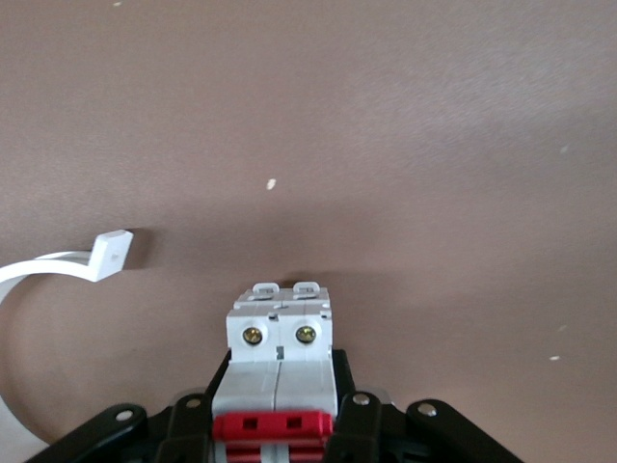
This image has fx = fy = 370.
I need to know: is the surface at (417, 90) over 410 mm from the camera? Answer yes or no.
no

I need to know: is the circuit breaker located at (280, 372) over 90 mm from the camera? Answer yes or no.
yes

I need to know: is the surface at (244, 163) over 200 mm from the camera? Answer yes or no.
no

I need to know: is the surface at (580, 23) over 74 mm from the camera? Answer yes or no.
yes

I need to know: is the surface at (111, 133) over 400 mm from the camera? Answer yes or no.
no

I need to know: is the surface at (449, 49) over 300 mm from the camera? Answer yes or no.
no

